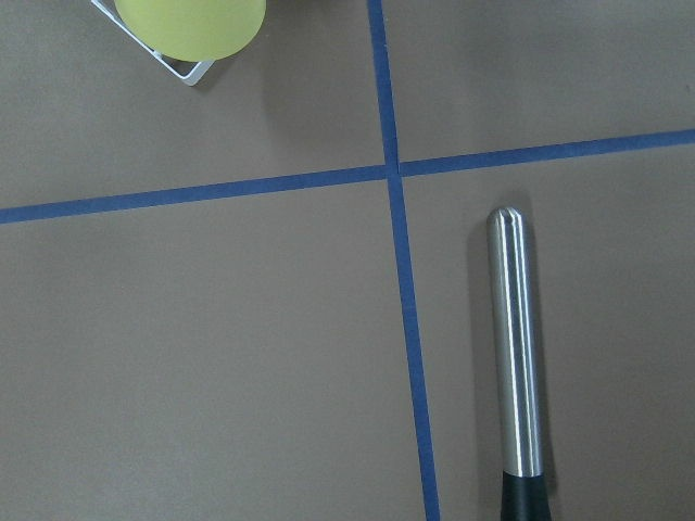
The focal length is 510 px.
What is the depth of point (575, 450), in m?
0.35
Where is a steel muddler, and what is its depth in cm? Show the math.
Pixel: (514, 346)
Opposite edges: (497, 365), (537, 363)
Apparent size = sqrt((537 - 497)^2 + (365 - 363)^2) = 40 px
Physical size: about 2.5 cm
Distance = focal length * physical size / apparent size = 510 * 2.5 / 40 = 31.9 cm
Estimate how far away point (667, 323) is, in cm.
34.5
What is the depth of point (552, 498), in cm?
34.8
